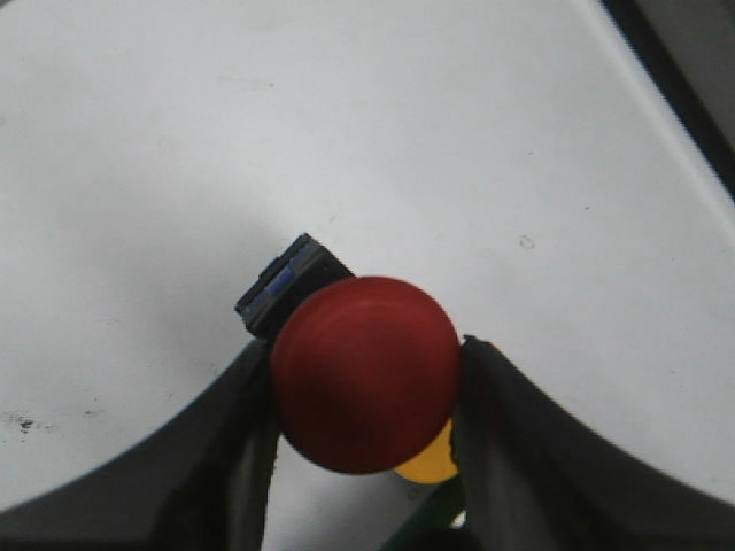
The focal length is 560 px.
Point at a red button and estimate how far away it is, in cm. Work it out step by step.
Position in the image: (365, 361)
Edges: (365, 278), (365, 472)
Size in the image = 472 - 278 = 194 px
Physical size ≈ 3.7 cm
Distance from the camera = focal length × physical size / size in the image = 560 × 3.7 / 194 = 10.7 cm
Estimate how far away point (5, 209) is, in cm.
23.9
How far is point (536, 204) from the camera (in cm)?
30.6
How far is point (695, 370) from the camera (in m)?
0.332
